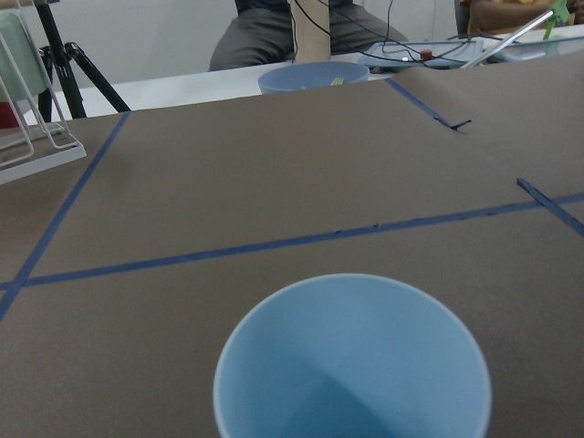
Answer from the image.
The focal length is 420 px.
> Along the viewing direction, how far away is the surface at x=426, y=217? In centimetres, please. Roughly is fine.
Approximately 33 cm.
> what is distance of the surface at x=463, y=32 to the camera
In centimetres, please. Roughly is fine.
Approximately 178 cm.
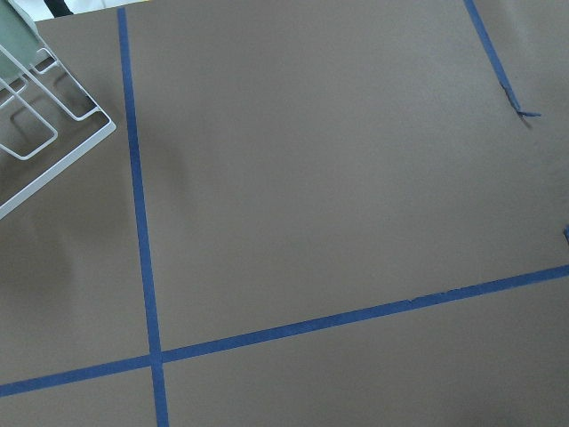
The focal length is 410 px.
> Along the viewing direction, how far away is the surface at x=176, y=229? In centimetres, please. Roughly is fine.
Approximately 40 cm.
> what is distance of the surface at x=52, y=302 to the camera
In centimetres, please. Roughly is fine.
Approximately 38 cm.
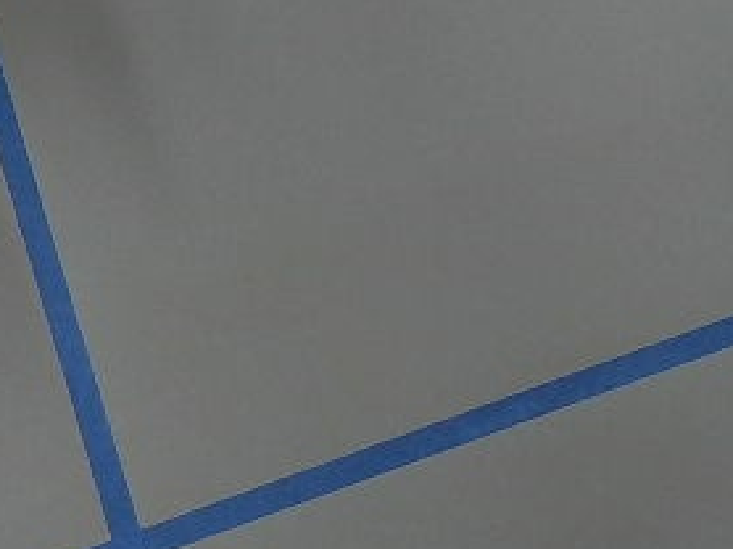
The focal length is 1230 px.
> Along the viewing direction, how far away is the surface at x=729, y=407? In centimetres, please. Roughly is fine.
Approximately 41 cm.
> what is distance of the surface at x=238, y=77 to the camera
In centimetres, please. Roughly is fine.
Approximately 44 cm.
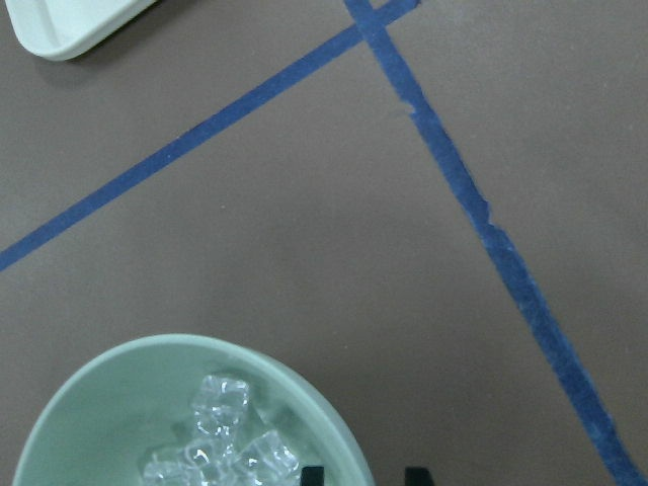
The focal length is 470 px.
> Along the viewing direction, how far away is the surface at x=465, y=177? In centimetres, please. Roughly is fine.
Approximately 19 cm.
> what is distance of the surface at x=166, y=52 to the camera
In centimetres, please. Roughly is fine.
Approximately 24 cm.
